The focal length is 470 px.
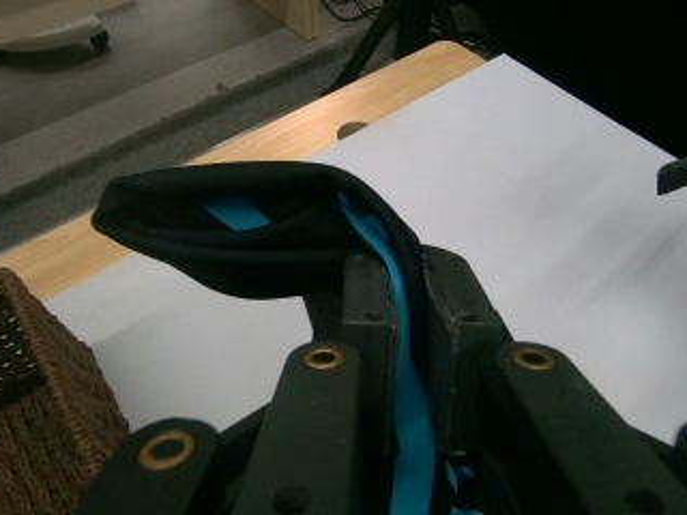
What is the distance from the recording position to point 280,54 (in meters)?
1.683

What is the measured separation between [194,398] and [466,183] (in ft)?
1.125

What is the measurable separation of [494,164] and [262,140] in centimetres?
27.4

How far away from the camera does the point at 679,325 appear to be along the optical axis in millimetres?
406

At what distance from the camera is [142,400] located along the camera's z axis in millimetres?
363

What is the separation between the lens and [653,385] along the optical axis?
37.4cm

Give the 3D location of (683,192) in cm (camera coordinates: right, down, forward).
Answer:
(37.3, -7.2, 49.8)

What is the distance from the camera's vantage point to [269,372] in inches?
14.88

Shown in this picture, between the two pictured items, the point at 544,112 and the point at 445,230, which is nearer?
the point at 445,230

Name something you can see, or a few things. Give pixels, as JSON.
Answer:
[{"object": "black cloth", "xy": [241, 230]}]

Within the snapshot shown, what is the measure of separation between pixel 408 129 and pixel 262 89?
118.1 centimetres

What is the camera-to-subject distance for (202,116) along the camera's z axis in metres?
1.508

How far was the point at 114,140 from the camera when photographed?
4.642ft

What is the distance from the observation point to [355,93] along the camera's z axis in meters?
0.619

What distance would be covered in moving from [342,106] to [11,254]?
1.329 ft

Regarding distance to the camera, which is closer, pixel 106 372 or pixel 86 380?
pixel 86 380

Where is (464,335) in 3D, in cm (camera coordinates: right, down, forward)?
(2.0, 1.3, 7.6)

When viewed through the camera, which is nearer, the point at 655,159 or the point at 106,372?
the point at 106,372
